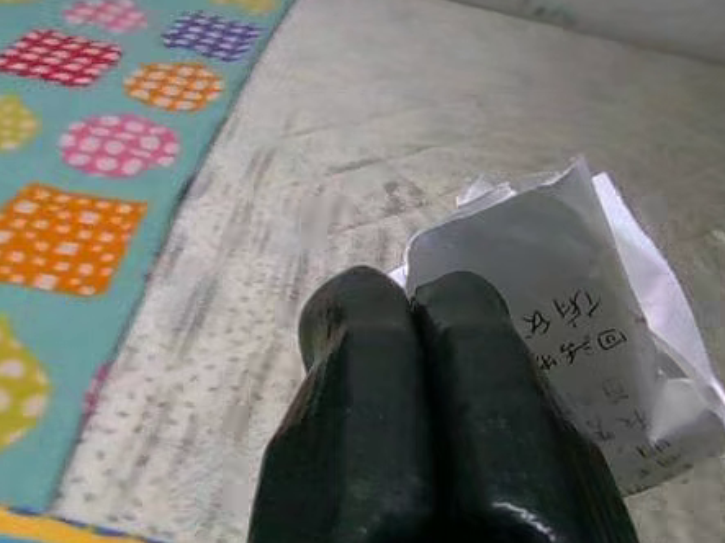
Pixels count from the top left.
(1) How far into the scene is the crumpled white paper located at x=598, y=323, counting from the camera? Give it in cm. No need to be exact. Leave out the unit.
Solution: 11
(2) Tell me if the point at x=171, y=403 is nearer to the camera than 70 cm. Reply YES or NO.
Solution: YES
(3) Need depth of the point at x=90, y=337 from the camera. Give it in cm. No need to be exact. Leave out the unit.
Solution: 53
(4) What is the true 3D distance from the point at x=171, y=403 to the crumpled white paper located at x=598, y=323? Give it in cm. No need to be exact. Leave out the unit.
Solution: 44
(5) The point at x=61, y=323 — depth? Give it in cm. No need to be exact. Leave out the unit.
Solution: 53
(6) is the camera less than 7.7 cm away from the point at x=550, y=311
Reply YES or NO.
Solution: NO
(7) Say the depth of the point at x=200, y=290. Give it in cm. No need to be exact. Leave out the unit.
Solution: 59
